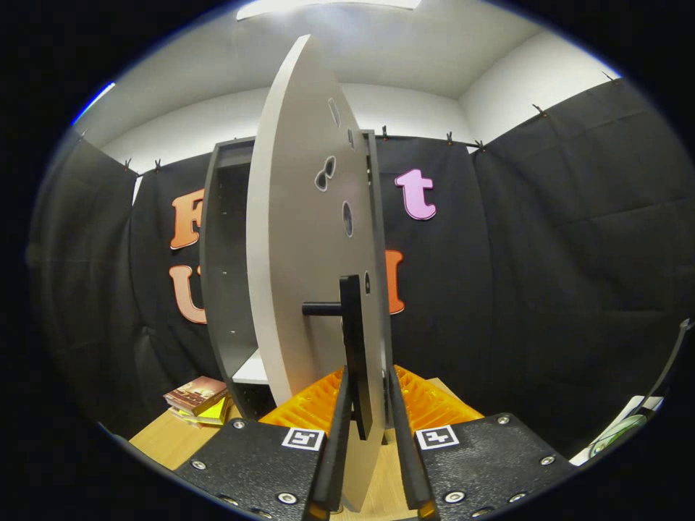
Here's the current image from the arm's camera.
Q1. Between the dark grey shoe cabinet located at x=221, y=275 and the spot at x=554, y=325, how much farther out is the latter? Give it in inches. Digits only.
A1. 7.8

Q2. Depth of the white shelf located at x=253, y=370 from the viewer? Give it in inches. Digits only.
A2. 18.5

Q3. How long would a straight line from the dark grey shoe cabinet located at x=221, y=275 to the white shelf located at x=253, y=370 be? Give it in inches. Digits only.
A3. 10.3

